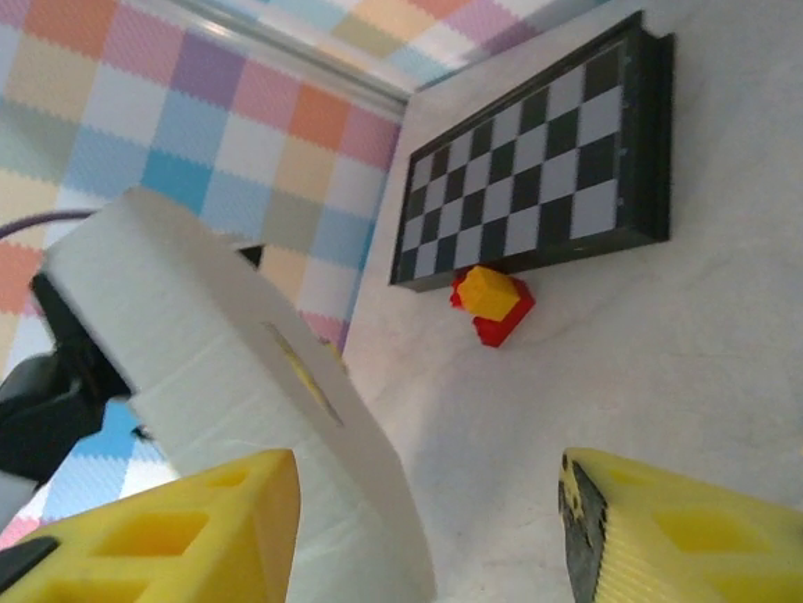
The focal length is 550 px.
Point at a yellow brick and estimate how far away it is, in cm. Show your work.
Pixel: (488, 293)
Opposite edges: (464, 279), (511, 310)
Apparent size = √((511 - 464)² + (310 - 279)²) = 56 px
Real size ≈ 5.0 cm
Distance = focal length · real size / apparent size = 550 · 5.0 / 56 = 49.1 cm
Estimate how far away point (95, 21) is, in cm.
71.9
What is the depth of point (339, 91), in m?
0.881
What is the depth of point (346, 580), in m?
0.125
